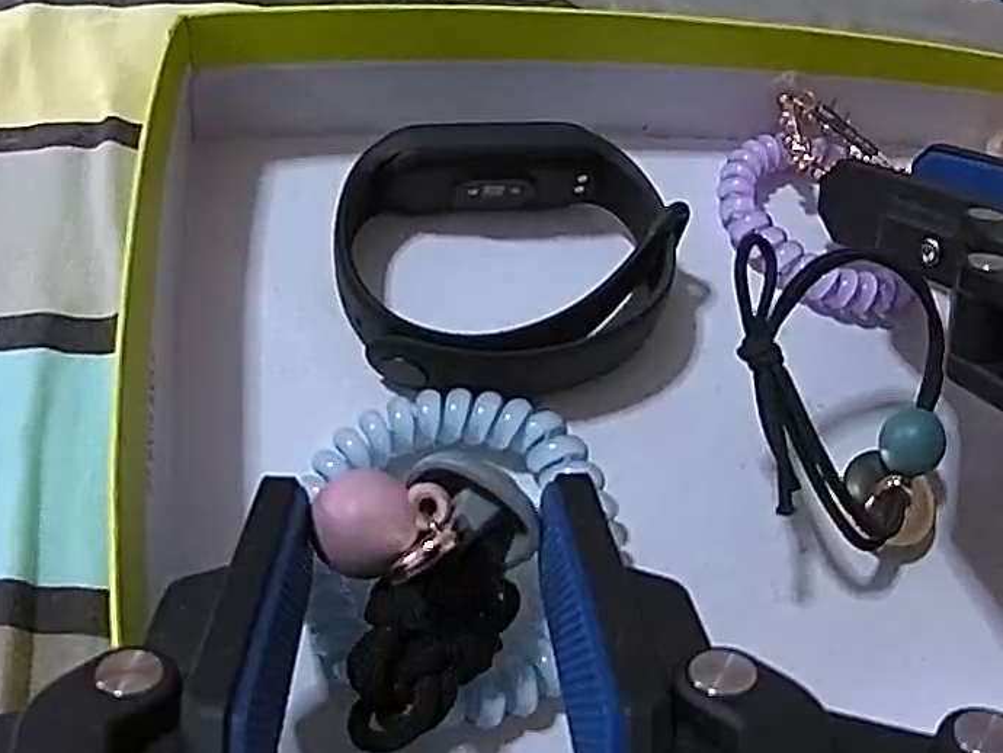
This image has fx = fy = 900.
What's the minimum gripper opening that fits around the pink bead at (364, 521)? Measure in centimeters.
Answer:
1.4 centimeters
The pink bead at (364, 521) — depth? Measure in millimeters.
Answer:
112 millimeters
